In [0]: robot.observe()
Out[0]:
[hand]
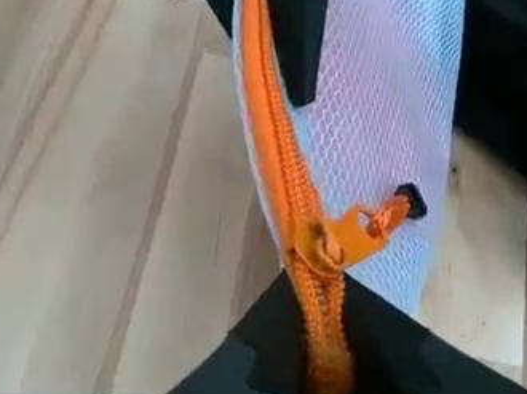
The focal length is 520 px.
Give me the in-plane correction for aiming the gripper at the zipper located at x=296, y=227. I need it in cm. left 0 and up 2
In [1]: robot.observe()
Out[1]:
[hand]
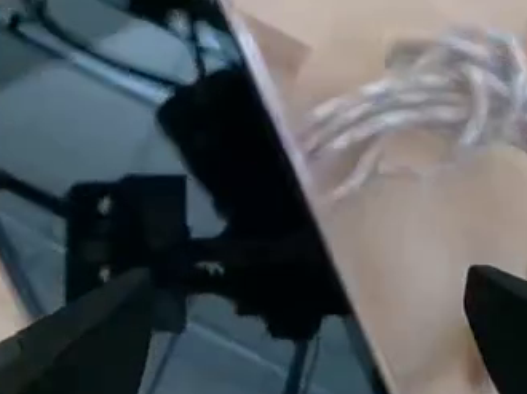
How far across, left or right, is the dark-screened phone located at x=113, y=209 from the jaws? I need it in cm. left 4
